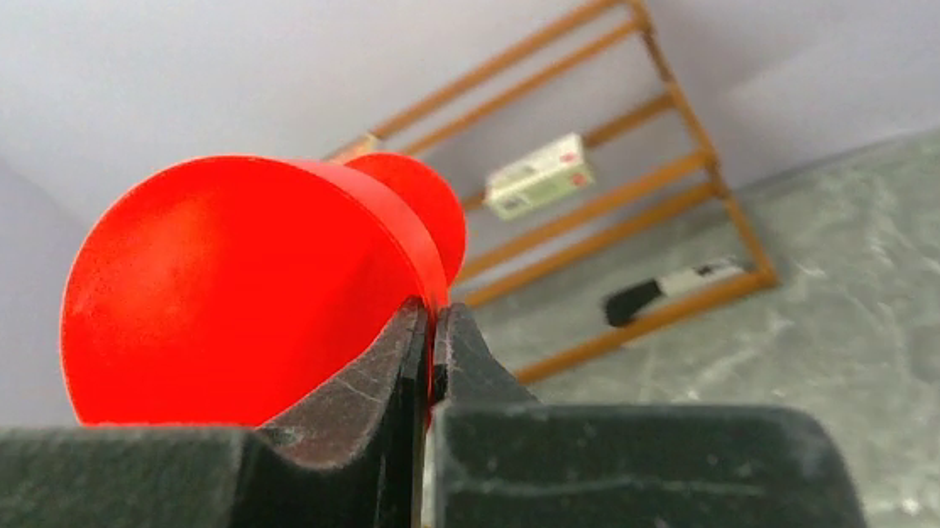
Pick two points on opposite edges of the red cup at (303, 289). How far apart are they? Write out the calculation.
True size ≈ 8.1 cm
Edge pixels: (64, 293), (446, 288)
Apparent size = √((446 − 64)² + (293 − 288)²) = 382 px
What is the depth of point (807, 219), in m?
0.70
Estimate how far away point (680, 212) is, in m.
0.82
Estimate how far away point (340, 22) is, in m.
0.73
